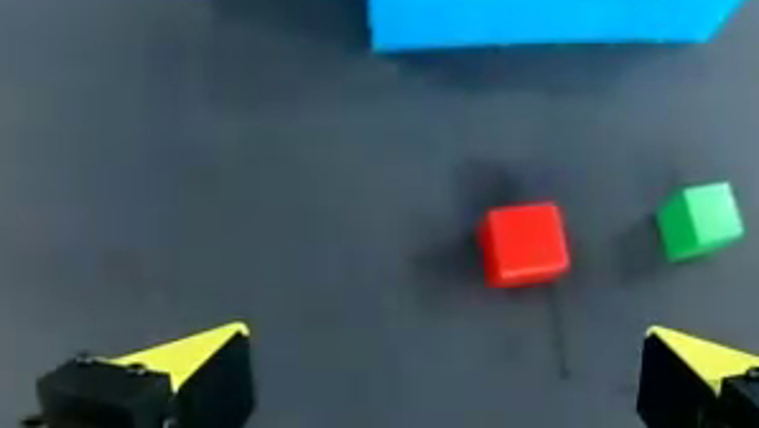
The red cube at x=520, y=243 has a width of 1.4 in.
Going straight from the green cube at x=704, y=217 to the red cube at x=520, y=243 covers 3.8 in.
From where the picture was taken, the red cube at x=520, y=243 is about 8.8 in away.
